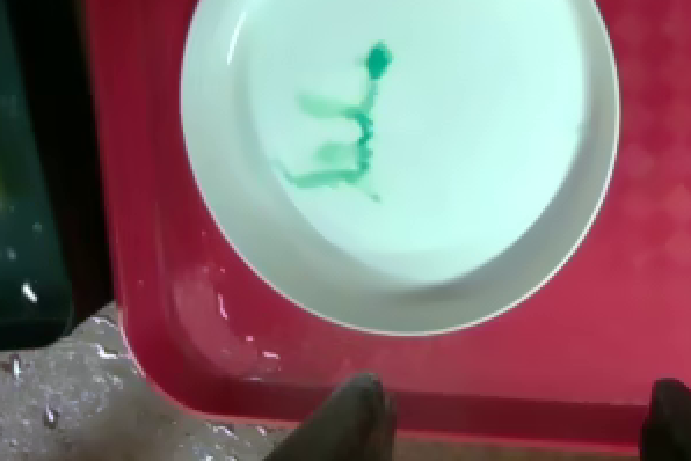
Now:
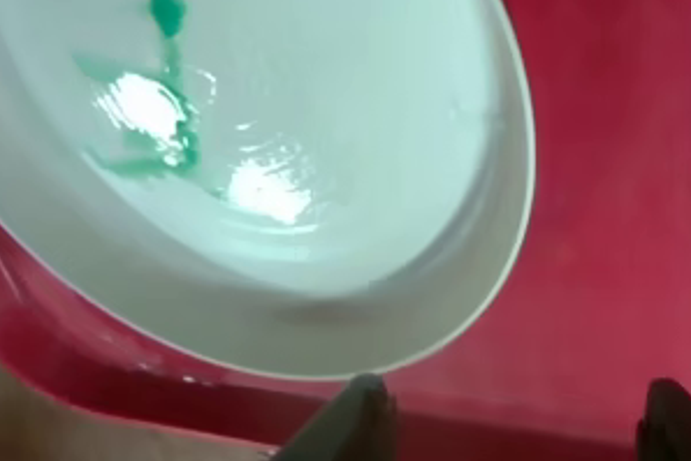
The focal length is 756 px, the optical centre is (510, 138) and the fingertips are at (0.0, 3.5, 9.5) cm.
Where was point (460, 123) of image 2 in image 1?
[561, 135]
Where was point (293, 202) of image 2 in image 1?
[426, 203]
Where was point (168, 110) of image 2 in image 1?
[354, 132]
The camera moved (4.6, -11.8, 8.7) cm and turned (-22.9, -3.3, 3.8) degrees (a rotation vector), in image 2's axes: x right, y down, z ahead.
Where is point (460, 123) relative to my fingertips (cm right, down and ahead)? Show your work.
Match in image 1: (561, 135)
Lens distortion: small
Without the rotation = (561, 135) rotated by (22.9, 3.3, -3.8) degrees = (601, -191)
Shift in y = -191 − 123 = -314 px
Pixels from centre = -191 − 138 = -329 px
Depth = (focal length × move down − pixels from centre × move ahead) ÷ shift = (756 × (-11.8) − (-329) × 8.7) ÷ (-314) = (-8920.8 − (-2862.3)) ÷ (-314) = -6058.5 ÷ (-314) = 19.3 cm
Right of the camera = (x − centre x) × depth ÷ focal length = (460 − 510) × 19.3 ÷ 756 = -1.3 cm
Down from the camera = (y − centre y) × depth ÷ focal length = (123 − 138) × 19.3 ÷ 756 = -0.4 cm
Offset = (right, down, depth) − fingertips = (-1.3, -0.4, 19.3) − (0.0, 3.5, 9.5) = (-1.3, -3.9, 9.8) cm
Would the fingertips close on that exact spot? no
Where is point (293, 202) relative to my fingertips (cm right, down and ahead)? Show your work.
Match in image 1: (426, 203)
Lens distortion: small
Without the rotation = (426, 203) rotated by (22.9, 3.3, -3.8) degrees = (462, -103)
Shift in y = -103 − 202 = -305 px
Pixels from centre = -103 − 138 = -241 px
Depth = (focal length × move down − pixels from centre × move ahead) ÷ shift = (756 × (-11.8) − (-241) × 8.7) ÷ (-305) = (-8920.8 − (-2096.7)) ÷ (-305) = -6824.1 ÷ (-305) = 22.4 cm
Right of the camera = (x − centre x) × depth ÷ focal length = (293 − 510) × 22.4 ÷ 756 = -6.4 cm
Down from the camera = (y − centre y) × depth ÷ focal length = (202 − 138) × 22.4 ÷ 756 = 1.9 cm
Offset = (right, down, depth) − fingertips = (-6.4, 1.9, 22.4) − (0.0, 3.5, 9.5) = (-6.4, -1.6, 12.9) cm
Would the fingertips close on that exact spot? no
